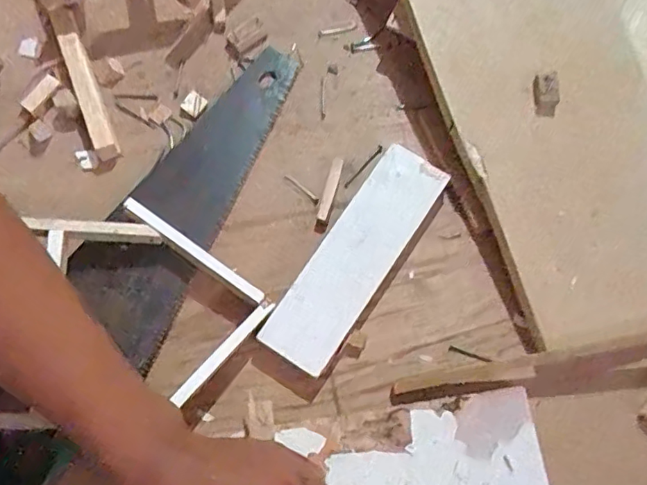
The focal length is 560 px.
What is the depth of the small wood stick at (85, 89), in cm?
48.7
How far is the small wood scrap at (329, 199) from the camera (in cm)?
47.7
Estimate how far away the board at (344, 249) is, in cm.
45.7
